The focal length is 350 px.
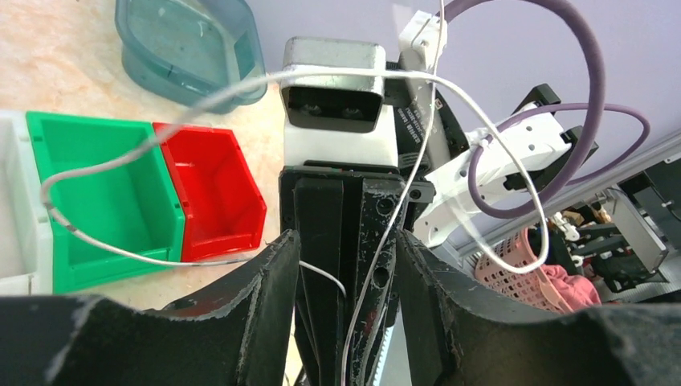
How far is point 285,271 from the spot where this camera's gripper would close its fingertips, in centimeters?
4.2

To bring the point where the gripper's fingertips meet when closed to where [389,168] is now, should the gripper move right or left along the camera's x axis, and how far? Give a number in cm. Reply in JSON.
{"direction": "right", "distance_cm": 2.1}

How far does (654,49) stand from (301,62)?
76.8cm

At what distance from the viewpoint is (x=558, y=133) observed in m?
0.366

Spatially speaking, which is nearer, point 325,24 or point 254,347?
point 254,347

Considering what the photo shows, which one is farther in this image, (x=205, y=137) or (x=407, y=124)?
(x=205, y=137)

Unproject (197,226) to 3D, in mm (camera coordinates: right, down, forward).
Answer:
(-212, 47, 490)

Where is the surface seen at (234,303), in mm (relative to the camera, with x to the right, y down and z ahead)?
(-24, 23, 73)

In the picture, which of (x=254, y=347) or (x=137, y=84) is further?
(x=137, y=84)

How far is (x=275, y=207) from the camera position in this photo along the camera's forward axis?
61.6 centimetres

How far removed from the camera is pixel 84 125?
380 millimetres

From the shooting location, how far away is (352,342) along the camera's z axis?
0.154 metres

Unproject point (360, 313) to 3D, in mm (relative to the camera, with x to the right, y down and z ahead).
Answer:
(7, 54, 157)

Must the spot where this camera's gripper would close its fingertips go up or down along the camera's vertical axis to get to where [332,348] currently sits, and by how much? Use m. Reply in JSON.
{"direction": "down", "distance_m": 0.050}

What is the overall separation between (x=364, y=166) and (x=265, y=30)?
819 mm

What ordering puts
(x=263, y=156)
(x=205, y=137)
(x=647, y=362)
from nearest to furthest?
(x=647, y=362) < (x=205, y=137) < (x=263, y=156)

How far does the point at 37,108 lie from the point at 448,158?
504 mm

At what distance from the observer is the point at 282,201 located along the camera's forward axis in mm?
175

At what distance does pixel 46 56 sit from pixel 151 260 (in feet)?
1.132

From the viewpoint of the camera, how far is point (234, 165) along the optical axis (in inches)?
20.43

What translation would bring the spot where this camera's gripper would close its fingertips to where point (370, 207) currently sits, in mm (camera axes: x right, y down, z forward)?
(11, -13, 10)

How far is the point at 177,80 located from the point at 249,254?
284 mm

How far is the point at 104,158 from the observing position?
43.6cm

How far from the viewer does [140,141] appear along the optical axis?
17.21 inches

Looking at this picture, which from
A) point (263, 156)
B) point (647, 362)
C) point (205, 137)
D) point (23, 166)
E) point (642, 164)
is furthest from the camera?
point (642, 164)

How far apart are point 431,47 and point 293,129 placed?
0.245 ft

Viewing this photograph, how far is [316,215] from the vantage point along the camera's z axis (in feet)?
0.525
